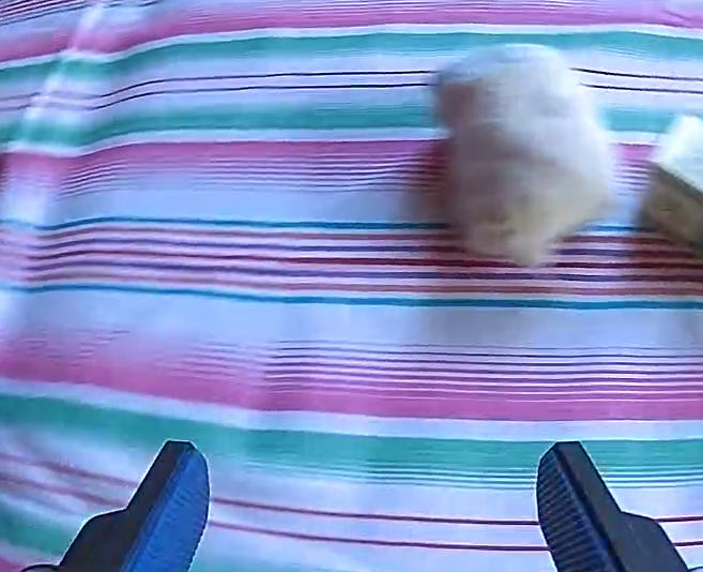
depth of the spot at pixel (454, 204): 23.6 cm.
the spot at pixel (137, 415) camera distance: 21.6 cm.
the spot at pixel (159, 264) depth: 24.4 cm.
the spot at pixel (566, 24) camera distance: 27.2 cm.
